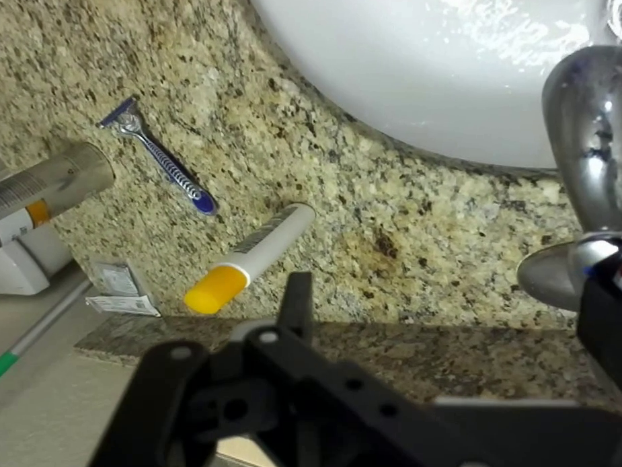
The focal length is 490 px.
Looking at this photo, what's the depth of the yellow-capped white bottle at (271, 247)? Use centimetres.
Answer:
It's about 35 centimetres away.
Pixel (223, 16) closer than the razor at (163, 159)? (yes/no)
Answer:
yes
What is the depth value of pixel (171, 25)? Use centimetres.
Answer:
Approximately 38 centimetres.
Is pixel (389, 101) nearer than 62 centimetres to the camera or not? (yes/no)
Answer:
yes
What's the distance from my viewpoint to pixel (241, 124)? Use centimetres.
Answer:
Roughly 39 centimetres from the viewpoint.
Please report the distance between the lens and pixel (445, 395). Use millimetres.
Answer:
Around 313 millimetres.
